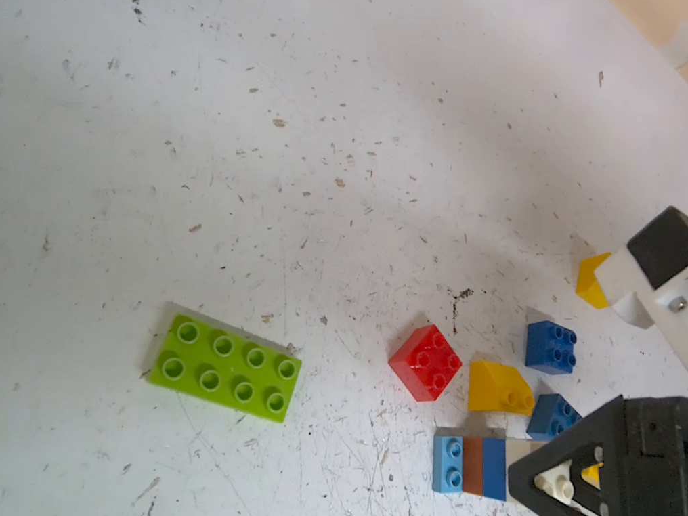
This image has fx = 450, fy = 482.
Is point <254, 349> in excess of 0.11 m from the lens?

Yes

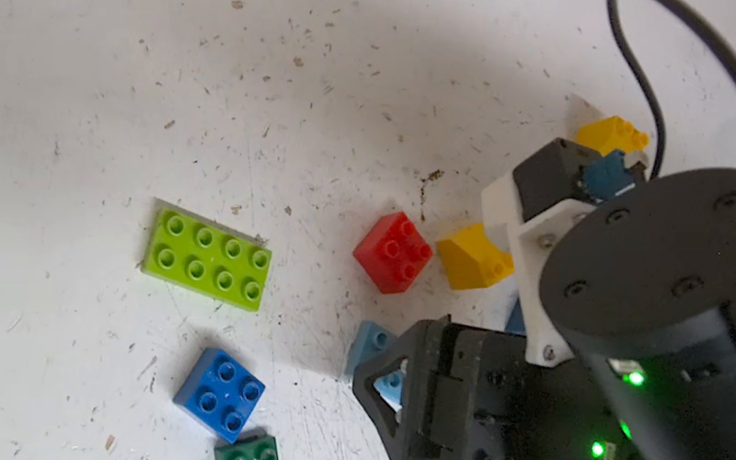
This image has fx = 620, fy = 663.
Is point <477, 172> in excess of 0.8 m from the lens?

No

